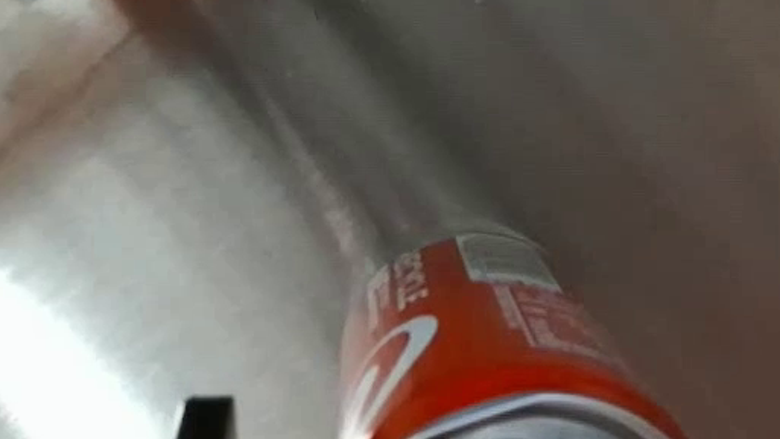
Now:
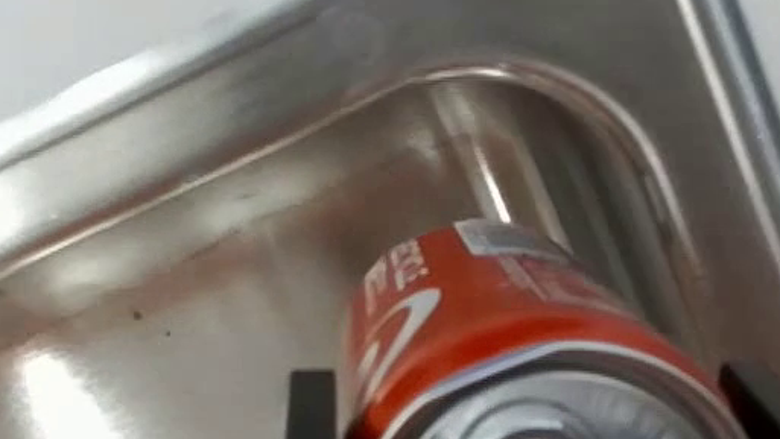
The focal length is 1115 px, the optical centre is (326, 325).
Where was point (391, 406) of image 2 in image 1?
moved
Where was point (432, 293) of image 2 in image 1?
moved
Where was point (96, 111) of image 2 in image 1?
out of view
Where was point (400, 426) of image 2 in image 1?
moved
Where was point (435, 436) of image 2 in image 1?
moved
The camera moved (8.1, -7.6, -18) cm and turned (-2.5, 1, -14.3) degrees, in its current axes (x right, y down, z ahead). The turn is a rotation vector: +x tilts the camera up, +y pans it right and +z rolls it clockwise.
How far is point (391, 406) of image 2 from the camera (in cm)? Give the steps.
Match in image 1: it moved, so can't triangulate
Depth ≈ 14.8 cm
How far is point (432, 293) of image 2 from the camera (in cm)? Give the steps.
Match in image 1: it moved, so can't triangulate
Depth ≈ 17.9 cm
